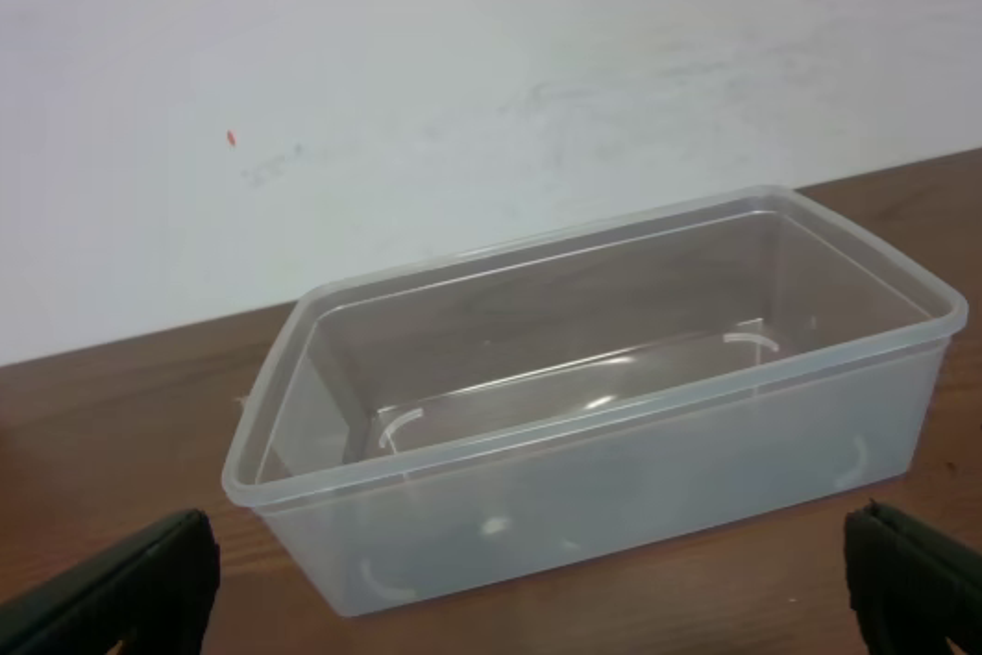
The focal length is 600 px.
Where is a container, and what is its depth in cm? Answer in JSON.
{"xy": [544, 402], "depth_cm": 40.3}
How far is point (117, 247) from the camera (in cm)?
56.4
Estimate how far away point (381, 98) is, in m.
0.537
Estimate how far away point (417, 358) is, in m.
0.414
